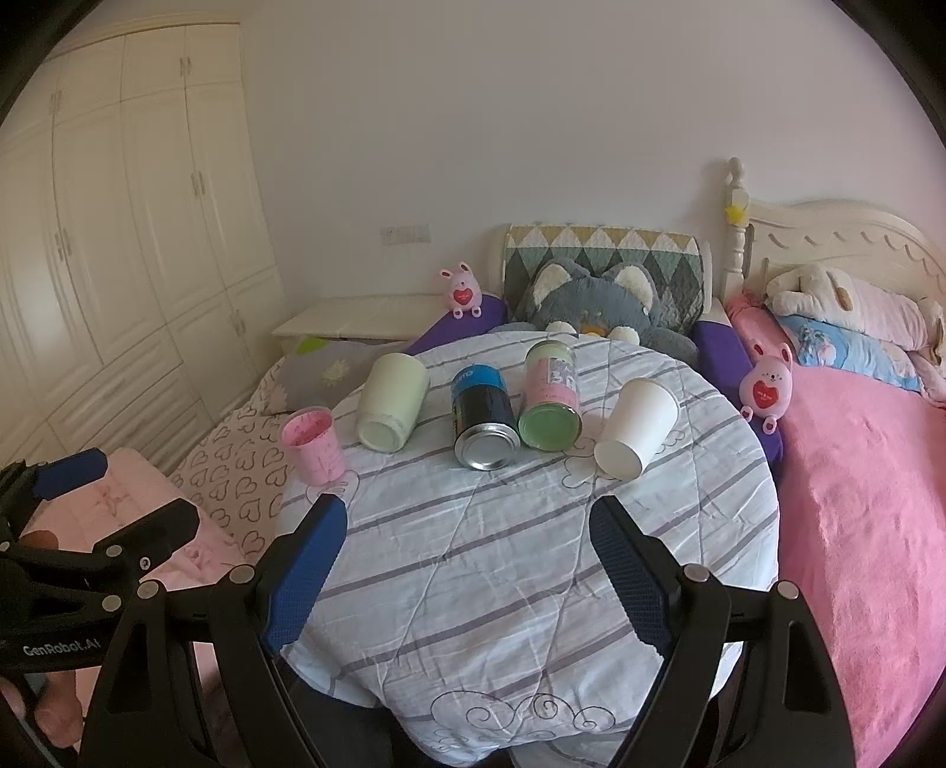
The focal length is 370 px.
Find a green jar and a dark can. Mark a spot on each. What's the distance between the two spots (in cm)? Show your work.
Green jar: at (550, 399), depth: about 35.4 cm
Dark can: at (480, 417), depth: about 34.9 cm
Difference across the image: about 7.1 cm
Depth difference = 35.4 - 34.9 = 0.5 cm
Distance = sqrt(difference across the image^2 + depth difference^2) = sqrt(7.1^2 + 0.5^2) = 7.1 cm
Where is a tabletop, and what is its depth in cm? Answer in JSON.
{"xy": [503, 560], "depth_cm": 28.1}
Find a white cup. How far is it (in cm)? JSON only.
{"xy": [638, 425], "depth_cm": 31.3}
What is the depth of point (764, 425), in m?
0.519
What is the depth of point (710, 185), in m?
0.861
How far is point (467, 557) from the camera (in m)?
0.287
